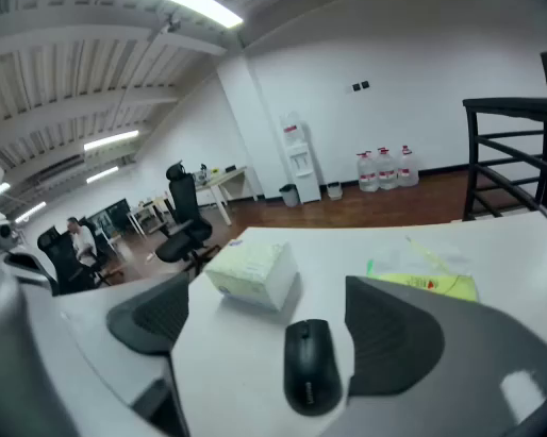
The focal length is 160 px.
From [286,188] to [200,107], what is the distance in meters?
2.415

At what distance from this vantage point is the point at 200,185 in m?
2.599

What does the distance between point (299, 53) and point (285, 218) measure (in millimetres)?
2369

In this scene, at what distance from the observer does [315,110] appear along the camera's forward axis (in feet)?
6.274

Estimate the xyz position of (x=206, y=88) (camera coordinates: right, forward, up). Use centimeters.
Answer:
(-126.4, 233.4, 244.5)

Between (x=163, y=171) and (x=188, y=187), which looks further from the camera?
(x=163, y=171)

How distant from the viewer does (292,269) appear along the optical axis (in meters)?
0.276

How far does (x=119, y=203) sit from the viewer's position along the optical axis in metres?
4.574

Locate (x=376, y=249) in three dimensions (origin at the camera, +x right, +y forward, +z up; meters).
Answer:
(0.192, 0.276, -0.061)

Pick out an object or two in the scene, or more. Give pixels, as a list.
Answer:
- black computer mouse [311,364]
- white table [238,357]

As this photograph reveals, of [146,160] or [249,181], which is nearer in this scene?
[249,181]

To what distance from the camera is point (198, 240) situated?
4.679 feet

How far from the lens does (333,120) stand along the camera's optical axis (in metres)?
1.896

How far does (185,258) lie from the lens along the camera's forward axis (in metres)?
1.587

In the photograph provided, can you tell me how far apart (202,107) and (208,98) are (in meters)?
0.241

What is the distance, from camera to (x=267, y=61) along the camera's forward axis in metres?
1.730

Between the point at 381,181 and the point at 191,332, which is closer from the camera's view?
the point at 191,332

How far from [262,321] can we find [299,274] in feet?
0.348
